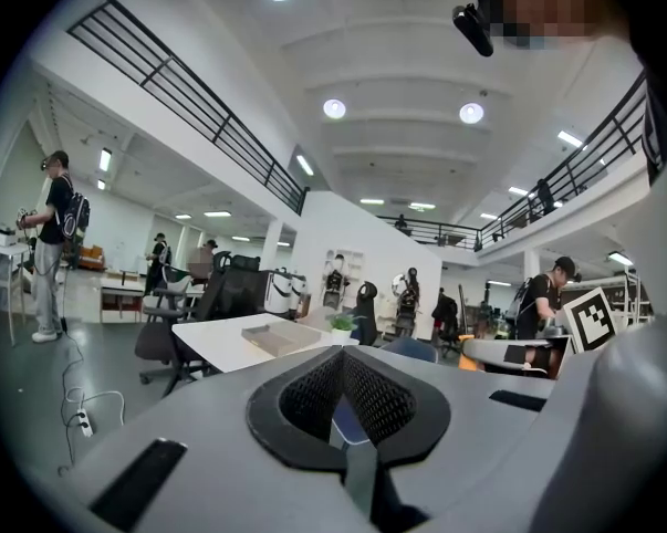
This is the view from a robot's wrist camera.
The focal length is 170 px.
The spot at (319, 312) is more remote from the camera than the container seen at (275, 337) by 1.00m.
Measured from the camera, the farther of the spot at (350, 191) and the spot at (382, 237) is the spot at (350, 191).
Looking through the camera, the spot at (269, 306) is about 3.13m away.
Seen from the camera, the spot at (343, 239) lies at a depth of 4.24m.
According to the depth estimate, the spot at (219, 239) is 7.19m from the camera.
